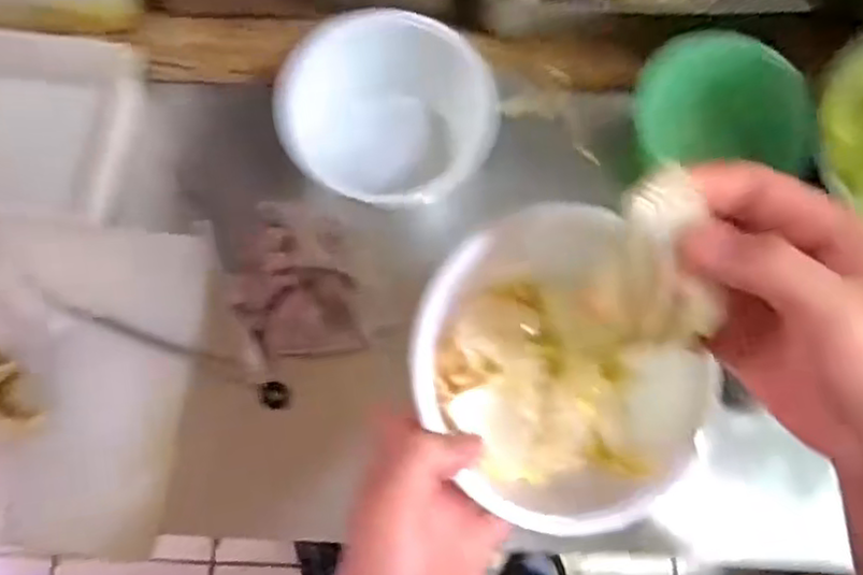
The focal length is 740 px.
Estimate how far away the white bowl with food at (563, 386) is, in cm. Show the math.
Opposite edges: (563, 204), (563, 537)
Physical size: about 18.1 cm
Apparent size = 537 - 204 = 333 px
Depth = focal length * physical size / apparent size = 740 * 18.1 / 333 = 40.2 cm
